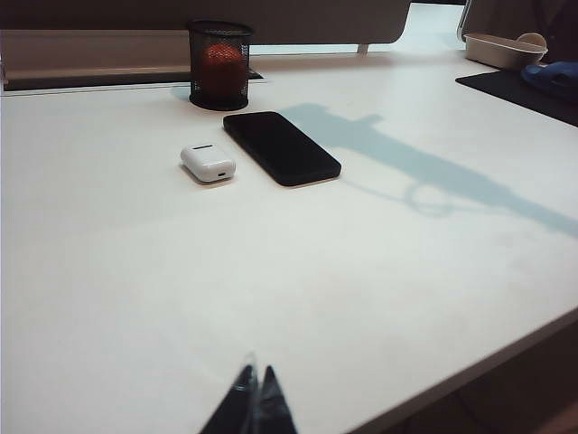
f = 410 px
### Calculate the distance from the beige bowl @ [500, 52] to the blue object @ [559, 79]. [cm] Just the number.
19.3

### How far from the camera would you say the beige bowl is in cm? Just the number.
94.3

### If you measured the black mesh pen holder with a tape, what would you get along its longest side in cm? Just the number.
12.7

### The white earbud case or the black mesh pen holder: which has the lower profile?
white earbud case

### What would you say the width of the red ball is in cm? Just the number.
6.3

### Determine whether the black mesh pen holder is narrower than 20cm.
Yes

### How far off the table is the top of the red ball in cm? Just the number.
7.5

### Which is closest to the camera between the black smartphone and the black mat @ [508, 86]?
black smartphone

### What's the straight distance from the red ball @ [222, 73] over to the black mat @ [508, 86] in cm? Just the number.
61.0

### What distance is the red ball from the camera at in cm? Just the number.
54.3

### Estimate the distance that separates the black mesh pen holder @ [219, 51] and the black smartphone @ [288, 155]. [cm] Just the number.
18.7

